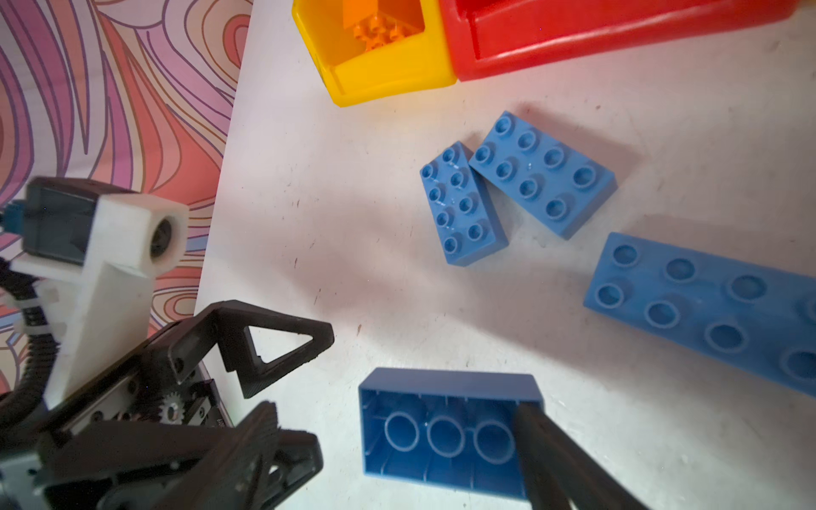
Prompt: gripper to the studs-up blue brick at x=732, y=309: go left or go right? Format: JSON
Response: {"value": "right"}

Prompt: What's the planar correction from the current tool axis to the blue lego at x=556, y=183 in cm? Format: JSON Use signs: + is right and down.
Response: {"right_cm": 7.7, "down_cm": -5.5}

Prompt: The yellow bin at x=406, y=66: how far above or below the gripper axis, as the wrist camera sees it in cm? Format: JSON Use signs: + is down.
Response: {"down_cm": -10.7}

Prompt: Would moving the gripper 20 centimeters in its pointing direction leave it still before the blue lego at x=556, y=183? Format: JSON
Response: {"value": false}

Prompt: How far is it, along the gripper's heading, from the fingertips to the studs-up blue brick at x=732, y=309 in cm? Format: JSON
Response: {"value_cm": 1.7}

Prompt: From what the wrist cam shows, up or down to be dead-on the studs-up blue brick at x=732, y=309? Format: JSON
Response: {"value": "up"}

Prompt: what's the side-to-side gap from the fingers to the yellow bin at x=406, y=66
Report lengths in cm. Format: JSON Positive means right.
Response: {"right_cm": 0.5}

Prompt: Project the fingertip-to-yellow bin at x=406, y=66 vector onto the approach axis: how long is it in cm? Format: JSON
Response: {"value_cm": 15.3}

